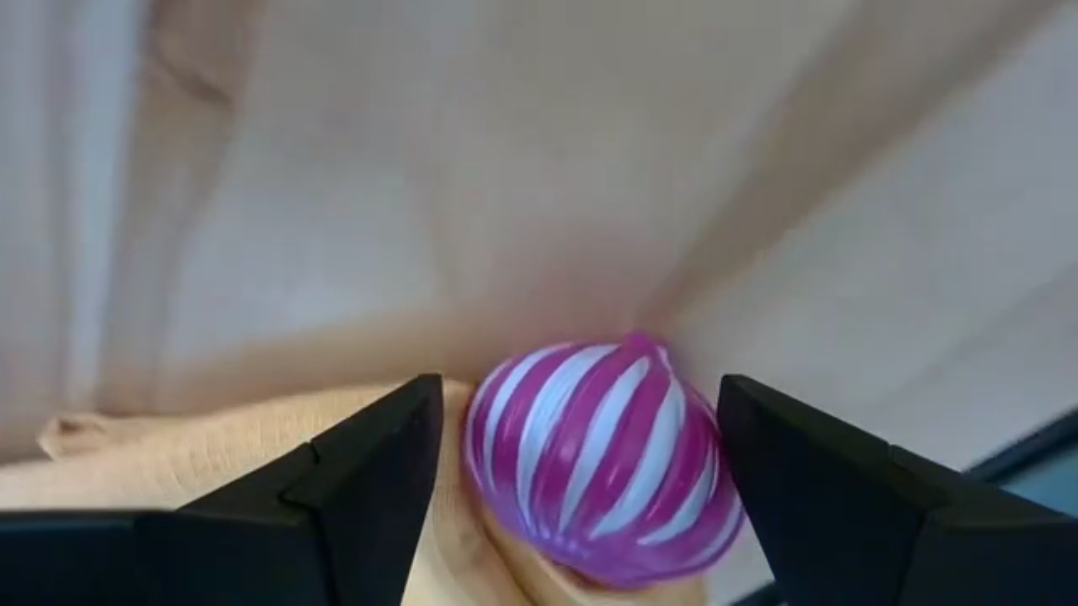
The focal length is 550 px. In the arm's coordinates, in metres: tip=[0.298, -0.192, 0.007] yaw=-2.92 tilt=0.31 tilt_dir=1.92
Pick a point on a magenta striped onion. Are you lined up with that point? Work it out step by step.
Magenta striped onion: pixel (597, 465)
Spot straight below the gripper: (593, 404)
Offset right in the picture ≈ 0.000 m
Offset up in the picture ≈ -0.002 m
Picture right, in the arm's axes = (cos(yaw), sin(yaw)) = (cos(-2.92), sin(-2.92)) = (-0.976, -0.220)
Picture up, in the arm's axes = (-sin(yaw), cos(yaw)) = (0.220, -0.976)
Move = offset right × picture right + offset up × picture up = 0.000 × (-0.976, -0.220) + (-0.002) × (0.220, -0.976) = (0.000, 0.002) m
New position = tip + move = (0.298, -0.192) + (0.000, 0.002) = (0.298, -0.190) m
Length of the move = √(0.000² + 0.002²) = 0.002 m
Lined up (within 0.02 m)? 0.002 < 0.02, so yes
